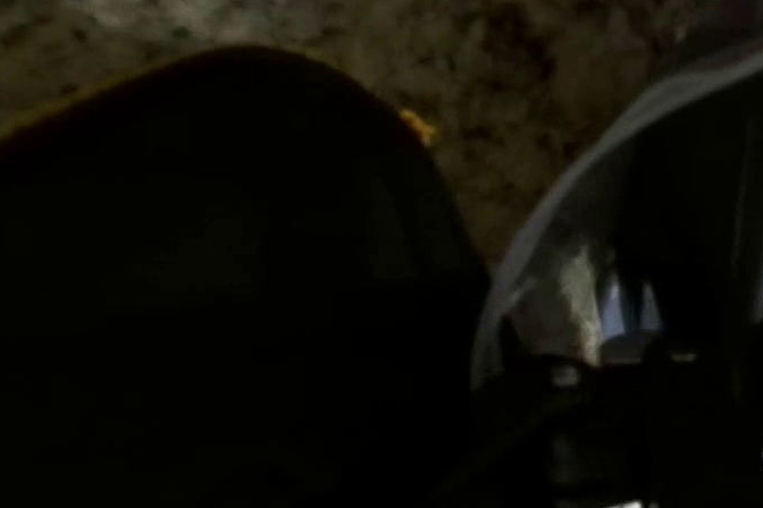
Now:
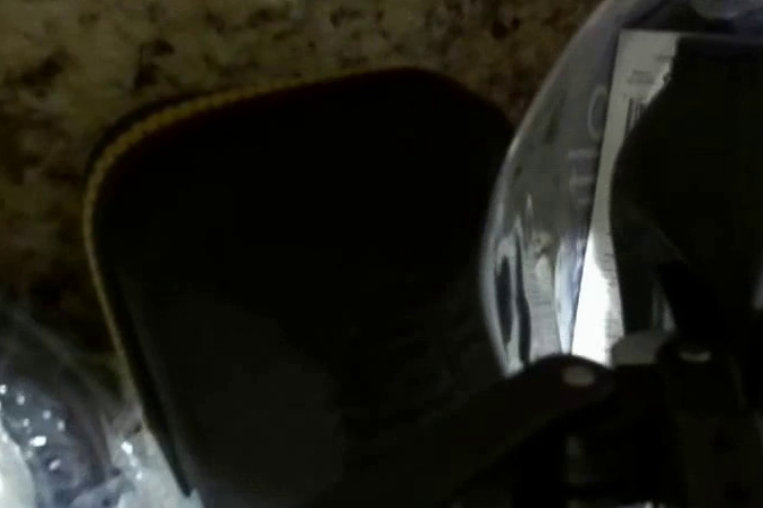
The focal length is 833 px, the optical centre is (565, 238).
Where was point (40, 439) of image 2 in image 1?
out of view
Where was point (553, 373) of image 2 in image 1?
on the gripper
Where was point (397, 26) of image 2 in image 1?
out of view
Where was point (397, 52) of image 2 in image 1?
[240, 8]
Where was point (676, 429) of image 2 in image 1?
on the gripper
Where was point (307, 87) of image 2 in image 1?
out of view
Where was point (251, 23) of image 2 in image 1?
out of view
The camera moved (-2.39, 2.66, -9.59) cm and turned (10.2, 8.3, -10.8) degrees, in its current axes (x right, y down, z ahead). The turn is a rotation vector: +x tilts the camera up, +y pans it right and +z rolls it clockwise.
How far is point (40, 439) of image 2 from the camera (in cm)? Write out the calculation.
In image 1: out of view, so can't triangulate
Depth ~ 18.2 cm
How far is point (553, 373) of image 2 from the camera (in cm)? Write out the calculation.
In image 1: it moves with the camera, so can't triangulate
Depth ~ 12.0 cm
